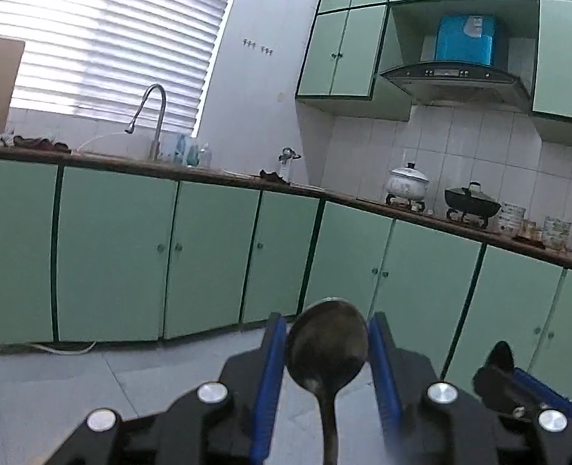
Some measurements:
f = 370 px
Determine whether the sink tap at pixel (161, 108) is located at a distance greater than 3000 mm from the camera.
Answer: No.
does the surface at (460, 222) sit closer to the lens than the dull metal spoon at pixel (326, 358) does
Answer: No.
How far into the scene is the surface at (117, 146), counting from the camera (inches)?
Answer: 69.8 in.
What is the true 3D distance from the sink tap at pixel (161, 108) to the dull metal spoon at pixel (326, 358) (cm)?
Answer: 185.6 cm.
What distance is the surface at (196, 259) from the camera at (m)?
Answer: 1.598 m.
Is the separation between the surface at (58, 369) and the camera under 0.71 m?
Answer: No.
